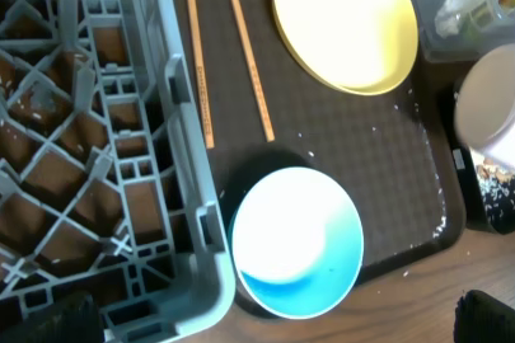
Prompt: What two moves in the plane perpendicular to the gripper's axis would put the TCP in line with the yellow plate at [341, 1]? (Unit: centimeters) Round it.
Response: It's 7 cm to the right and 4 cm up in the gripper's frame.

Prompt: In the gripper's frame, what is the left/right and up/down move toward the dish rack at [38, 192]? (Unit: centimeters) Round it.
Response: The in-plane displacement from the gripper axis to the dish rack at [38, 192] amounts to 17 cm to the left and 7 cm down.

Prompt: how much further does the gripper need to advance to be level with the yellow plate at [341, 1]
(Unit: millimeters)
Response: Roughly 416 mm ahead of the tips.

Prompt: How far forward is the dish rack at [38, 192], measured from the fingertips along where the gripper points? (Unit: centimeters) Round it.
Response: 18 cm in the pointing direction.

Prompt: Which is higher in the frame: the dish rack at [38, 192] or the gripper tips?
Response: The dish rack at [38, 192] is higher in the frame.

